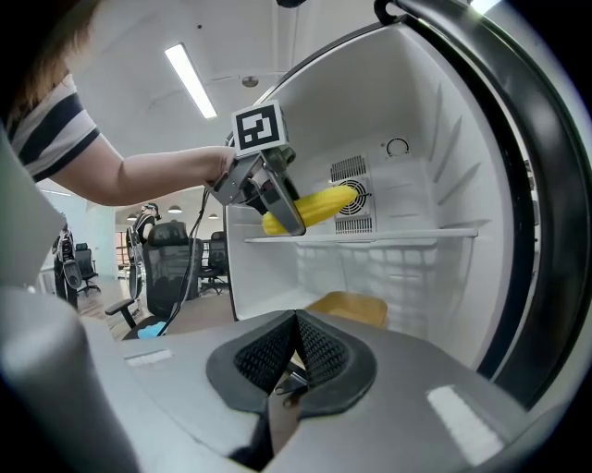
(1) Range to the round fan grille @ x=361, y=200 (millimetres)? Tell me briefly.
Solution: I'd estimate 286 mm.
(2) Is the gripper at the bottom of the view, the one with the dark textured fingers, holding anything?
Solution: No, it doesn't appear to be holding anything.
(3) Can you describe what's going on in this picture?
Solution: A person's arm reaches in from the left with a hand-held gripper, holding a long yellow object inside an open white compartment that looks like a fridge. Another gripper with dark, textured fingers is in the foreground. Behind them is a bright room with office chairs and ceiling lights.
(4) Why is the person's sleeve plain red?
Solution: The sleeve isn't plain red; it has dark and white stripes.
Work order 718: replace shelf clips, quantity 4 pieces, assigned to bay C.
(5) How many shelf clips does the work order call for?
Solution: 4 pieces
